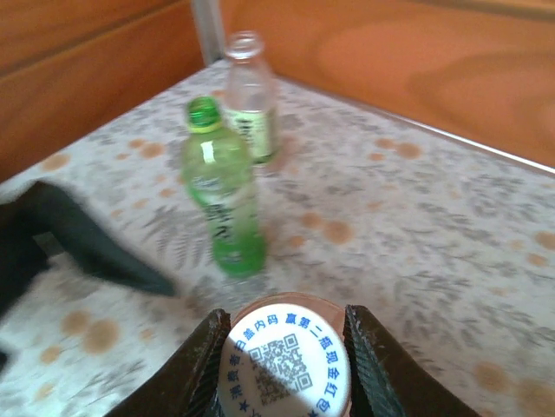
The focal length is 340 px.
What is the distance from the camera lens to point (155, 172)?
0.55 m

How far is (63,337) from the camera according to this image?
1.234ft

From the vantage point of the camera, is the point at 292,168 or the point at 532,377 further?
the point at 292,168

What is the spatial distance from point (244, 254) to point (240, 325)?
0.971 ft

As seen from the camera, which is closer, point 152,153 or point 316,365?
point 316,365

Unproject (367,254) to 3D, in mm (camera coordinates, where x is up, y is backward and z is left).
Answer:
(-52, -418, -109)

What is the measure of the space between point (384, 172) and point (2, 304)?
467mm

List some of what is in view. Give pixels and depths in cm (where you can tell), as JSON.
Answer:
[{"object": "clear labelled bottle", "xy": [247, 95]}, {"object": "green plastic bottle", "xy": [221, 200], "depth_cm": 30.0}]

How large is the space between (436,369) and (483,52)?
44.0 cm

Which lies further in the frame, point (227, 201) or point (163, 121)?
point (163, 121)

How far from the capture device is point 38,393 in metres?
0.34

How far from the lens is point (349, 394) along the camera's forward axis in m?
0.07

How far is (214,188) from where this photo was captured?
28.9cm

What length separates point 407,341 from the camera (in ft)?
1.13

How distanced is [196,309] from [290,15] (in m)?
0.58

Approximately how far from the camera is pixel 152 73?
29.85 inches

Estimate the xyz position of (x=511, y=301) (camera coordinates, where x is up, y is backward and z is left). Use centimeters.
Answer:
(-9.8, -36.4, -25.3)

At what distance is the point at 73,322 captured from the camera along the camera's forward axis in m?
0.39
